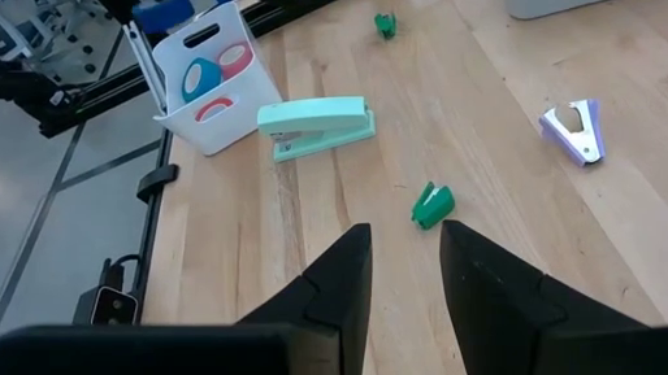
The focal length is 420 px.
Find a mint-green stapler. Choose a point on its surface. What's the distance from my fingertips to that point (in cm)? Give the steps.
Where the fingertips would meet: pixel (404, 237), depth ≈ 10.9 cm
Mint-green stapler: pixel (311, 125), depth ≈ 43.0 cm
Ahead = object depth - fingertip depth = 43.0 - 10.9 = 32.1 cm
Right of the fingertips ≈ -6.4 cm
Down from the fingertips ≈ -6.0 cm
Total distance = √(ahead² + right² + down²) = √(32.1² + (-6.4)² + (-6.0)²) = 33.3 cm
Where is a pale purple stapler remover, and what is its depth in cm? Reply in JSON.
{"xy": [582, 143], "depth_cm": 33.3}
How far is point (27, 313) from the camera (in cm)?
181.1
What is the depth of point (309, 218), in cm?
41.1
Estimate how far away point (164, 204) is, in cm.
51.0
